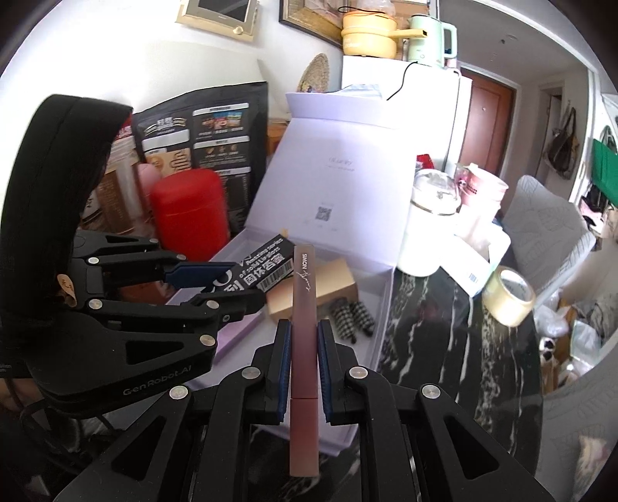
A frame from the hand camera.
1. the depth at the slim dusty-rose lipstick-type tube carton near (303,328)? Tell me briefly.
11.7 centimetres.
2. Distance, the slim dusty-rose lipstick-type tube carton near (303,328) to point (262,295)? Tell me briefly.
Close to 4.9 centimetres.
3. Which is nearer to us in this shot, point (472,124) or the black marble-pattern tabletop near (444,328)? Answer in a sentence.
Pretty sure it's the black marble-pattern tabletop near (444,328).
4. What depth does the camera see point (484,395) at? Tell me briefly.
Estimated at 19.7 centimetres.
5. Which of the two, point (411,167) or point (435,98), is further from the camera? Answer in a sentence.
Point (435,98) is the more distant one.
